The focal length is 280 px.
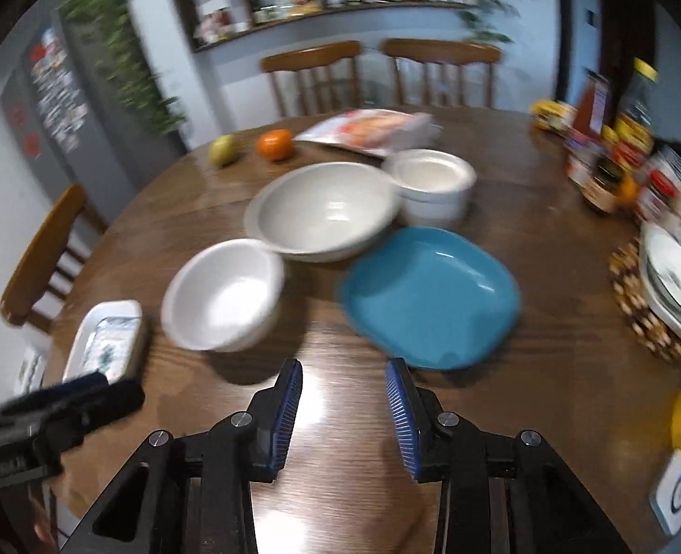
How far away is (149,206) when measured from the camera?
19.57 inches

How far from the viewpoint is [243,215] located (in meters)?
0.380

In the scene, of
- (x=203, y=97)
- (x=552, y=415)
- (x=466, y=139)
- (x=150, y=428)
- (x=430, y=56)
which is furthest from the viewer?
(x=203, y=97)

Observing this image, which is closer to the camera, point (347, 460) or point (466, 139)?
point (347, 460)

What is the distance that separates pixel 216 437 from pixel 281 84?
1.518 metres

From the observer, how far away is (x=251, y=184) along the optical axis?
1.423 ft

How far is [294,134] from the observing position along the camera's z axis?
1.756 ft

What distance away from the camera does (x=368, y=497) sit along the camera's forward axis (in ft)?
0.503

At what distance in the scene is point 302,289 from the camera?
278 millimetres

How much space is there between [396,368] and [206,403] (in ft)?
0.643

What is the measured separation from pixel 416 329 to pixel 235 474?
0.195 m

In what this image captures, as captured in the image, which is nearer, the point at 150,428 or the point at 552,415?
the point at 552,415

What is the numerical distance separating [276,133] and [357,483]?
0.491 meters

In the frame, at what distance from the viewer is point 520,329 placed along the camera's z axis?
0.209m

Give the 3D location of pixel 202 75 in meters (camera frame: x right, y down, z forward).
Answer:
(-0.687, -1.012, 1.029)

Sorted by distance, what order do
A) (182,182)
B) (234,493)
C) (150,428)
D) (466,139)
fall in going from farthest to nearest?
(182,182) > (466,139) > (150,428) > (234,493)

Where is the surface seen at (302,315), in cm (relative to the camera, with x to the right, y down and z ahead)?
(-3.5, 3.5, 26.0)

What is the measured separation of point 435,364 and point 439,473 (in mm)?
149

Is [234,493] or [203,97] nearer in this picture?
[234,493]

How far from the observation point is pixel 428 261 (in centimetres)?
26.4

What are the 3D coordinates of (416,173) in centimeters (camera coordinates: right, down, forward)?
(8.4, -11.7, 29.7)

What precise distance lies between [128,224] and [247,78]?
1.157 m

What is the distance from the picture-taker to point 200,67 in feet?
3.268
